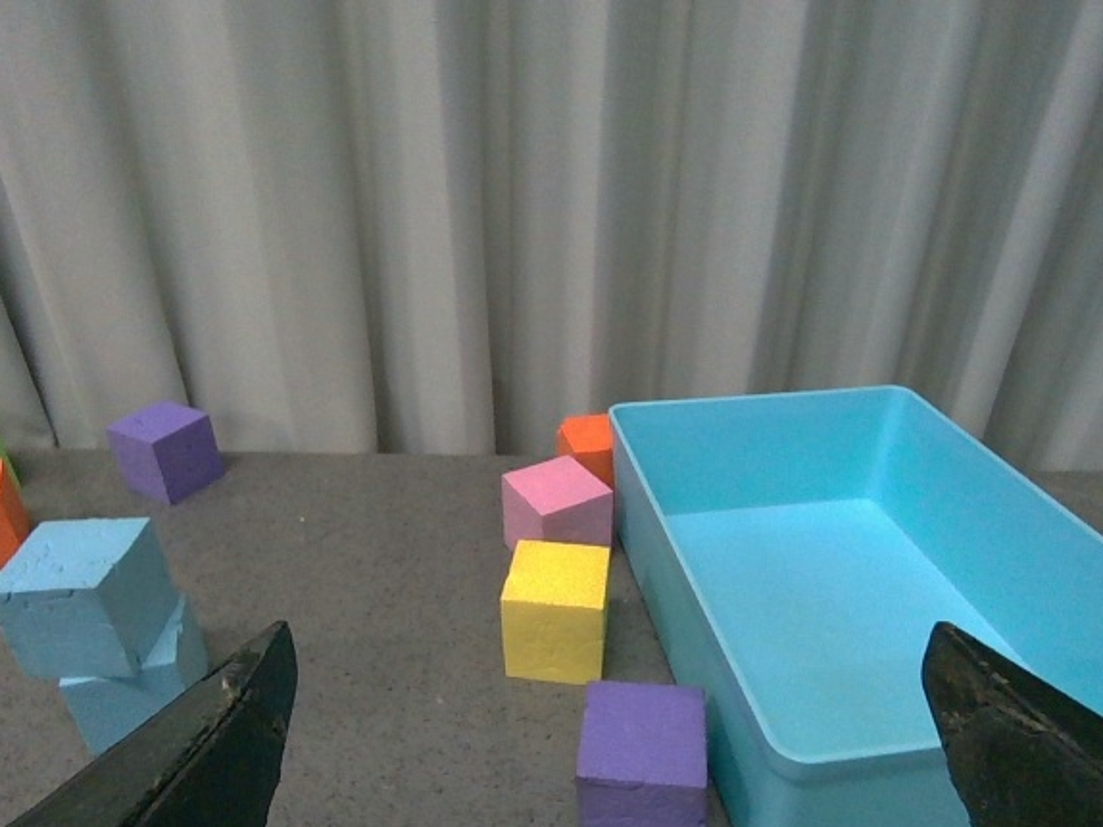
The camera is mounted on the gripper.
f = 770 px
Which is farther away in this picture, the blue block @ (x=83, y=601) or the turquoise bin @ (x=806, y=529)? The turquoise bin is the more distant one.
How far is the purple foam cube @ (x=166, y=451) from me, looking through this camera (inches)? 24.3 in from the camera.
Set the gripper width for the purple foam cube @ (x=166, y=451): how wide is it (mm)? Approximately 81 mm.
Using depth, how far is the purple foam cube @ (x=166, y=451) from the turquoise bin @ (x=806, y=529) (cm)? Best guess: 51.4 cm.
